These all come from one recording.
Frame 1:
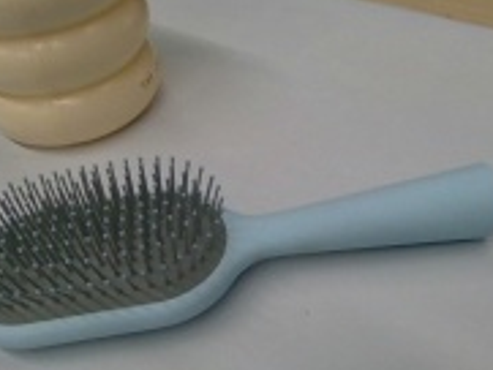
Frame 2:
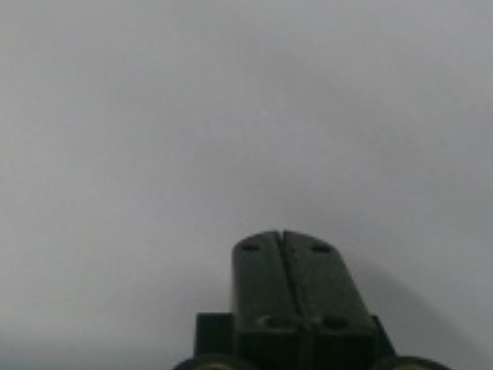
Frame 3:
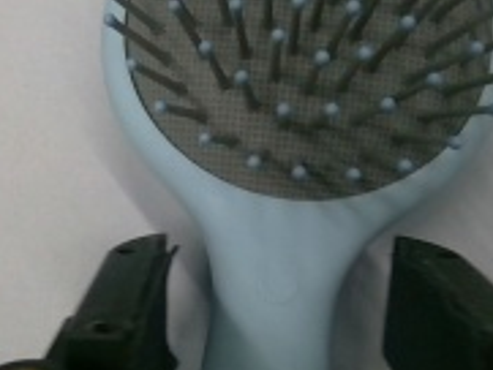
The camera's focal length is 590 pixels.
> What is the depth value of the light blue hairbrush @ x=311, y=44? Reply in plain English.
It's about 8.3cm away.
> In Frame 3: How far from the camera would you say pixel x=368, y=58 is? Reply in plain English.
8.3cm or so.
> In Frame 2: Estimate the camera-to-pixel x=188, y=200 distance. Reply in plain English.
Approximately 13.1cm.
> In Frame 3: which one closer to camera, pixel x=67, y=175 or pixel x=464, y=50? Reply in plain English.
Pixel x=464, y=50 is nearer.
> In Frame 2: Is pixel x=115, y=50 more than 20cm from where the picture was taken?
no
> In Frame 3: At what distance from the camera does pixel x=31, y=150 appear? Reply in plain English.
Somewhere near 11.8cm.
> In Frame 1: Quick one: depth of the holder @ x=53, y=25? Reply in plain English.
27.7cm from the camera.
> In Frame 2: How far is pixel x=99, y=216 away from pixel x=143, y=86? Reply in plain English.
Estimated: 3.5cm.
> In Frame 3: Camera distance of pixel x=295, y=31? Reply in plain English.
About 8.1cm from the camera.
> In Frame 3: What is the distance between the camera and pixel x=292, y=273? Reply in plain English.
The depth is 8.1cm.
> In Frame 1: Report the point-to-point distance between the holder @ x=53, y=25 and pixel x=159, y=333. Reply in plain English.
approx 15.1cm
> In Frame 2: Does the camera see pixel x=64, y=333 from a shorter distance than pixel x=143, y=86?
yes
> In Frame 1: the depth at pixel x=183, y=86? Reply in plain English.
36.1cm, roughly.
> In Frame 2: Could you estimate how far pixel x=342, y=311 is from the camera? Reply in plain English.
Estimated at 7.7cm.
